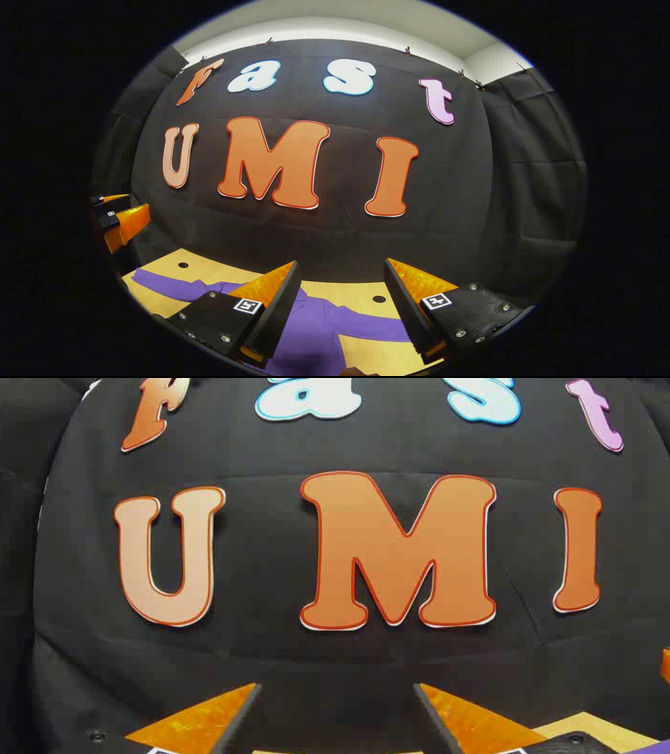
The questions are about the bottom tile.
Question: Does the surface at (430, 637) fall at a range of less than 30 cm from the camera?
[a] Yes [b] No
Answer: [b]

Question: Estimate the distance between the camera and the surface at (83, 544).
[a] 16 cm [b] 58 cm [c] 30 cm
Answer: [b]

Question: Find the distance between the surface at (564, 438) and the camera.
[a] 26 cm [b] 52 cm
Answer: [b]

